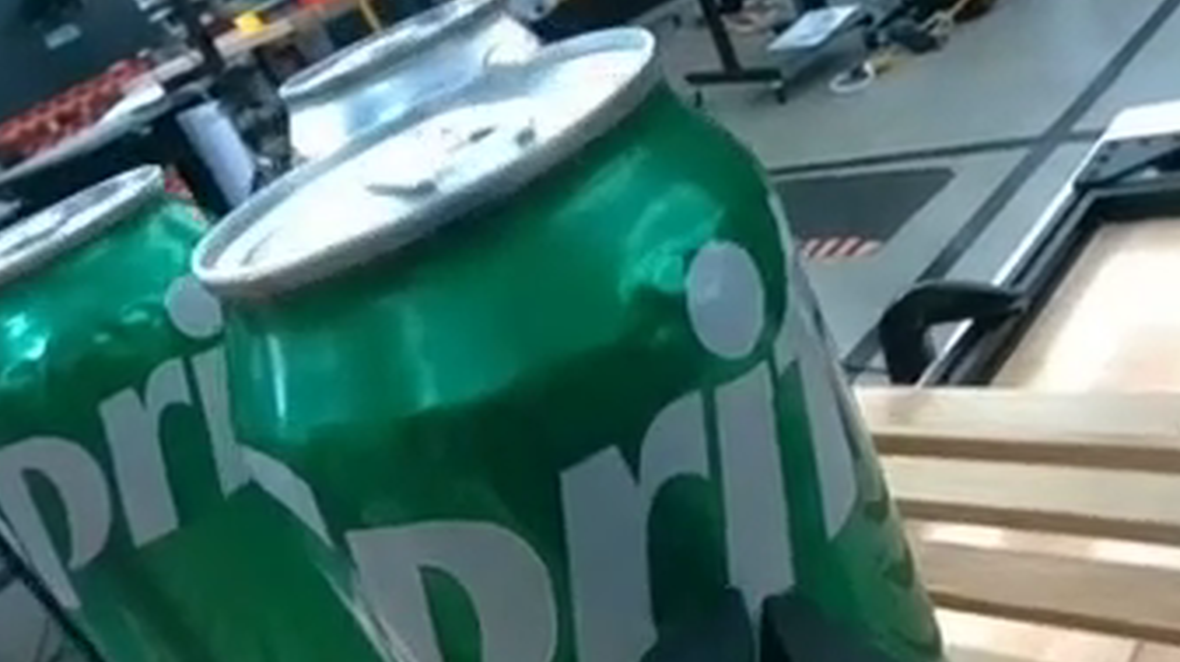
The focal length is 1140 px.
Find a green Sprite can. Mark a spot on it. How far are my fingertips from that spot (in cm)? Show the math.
Where the fingertips would meet: pixel (755, 639), depth ≈ 11.0 cm
Green Sprite can: pixel (537, 380), depth ≈ 10.0 cm
Ahead = object depth - fingertip depth = 10.0 - 11.0 = -1.0 cm
Right of the fingertips ≈ -2.0 cm
Down from the fingertips ≈ -2.4 cm
Straight-line distance = √(ahead² + right² + down²) = √((-1.0)² + (-2.0)² + (-2.4)²) = 3.3 cm
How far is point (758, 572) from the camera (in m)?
0.115
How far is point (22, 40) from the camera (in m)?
2.775
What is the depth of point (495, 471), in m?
0.102
